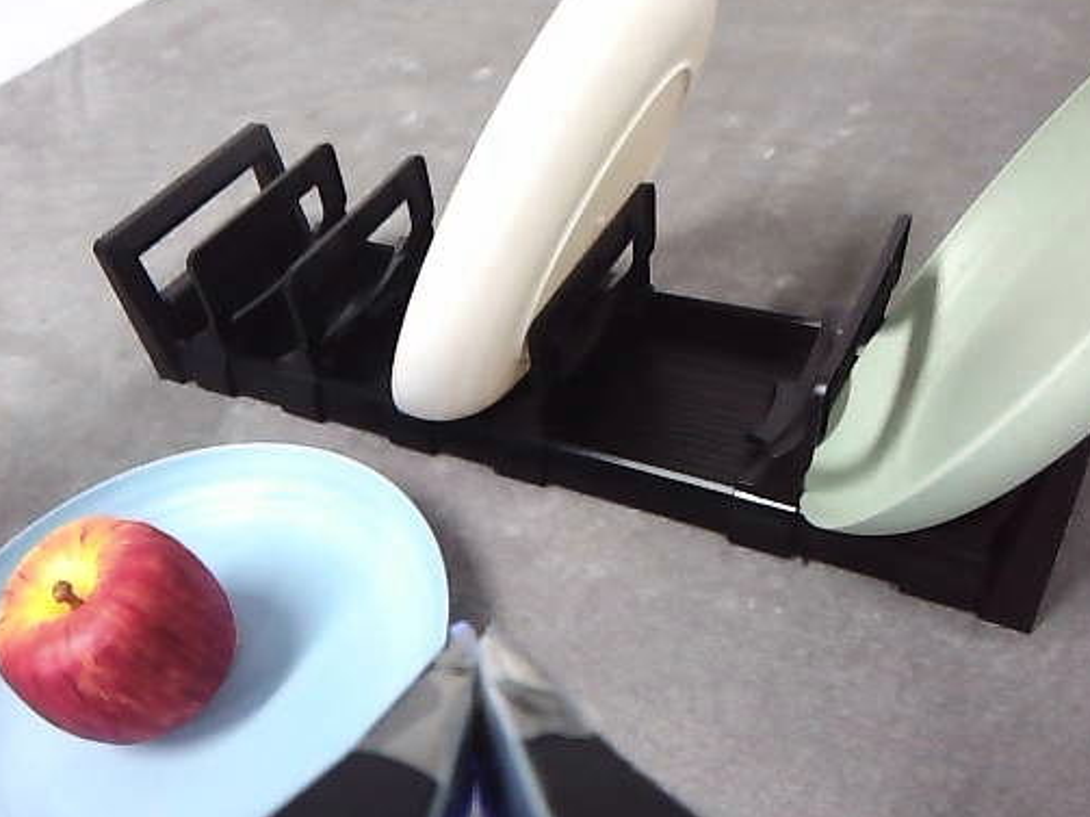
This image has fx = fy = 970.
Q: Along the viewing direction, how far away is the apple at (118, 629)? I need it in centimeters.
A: 30.0 cm
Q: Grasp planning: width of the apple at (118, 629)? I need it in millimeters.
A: 76 mm
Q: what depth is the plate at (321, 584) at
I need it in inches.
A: 14.8 in
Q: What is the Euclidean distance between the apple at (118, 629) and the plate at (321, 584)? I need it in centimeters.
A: 9.1 cm
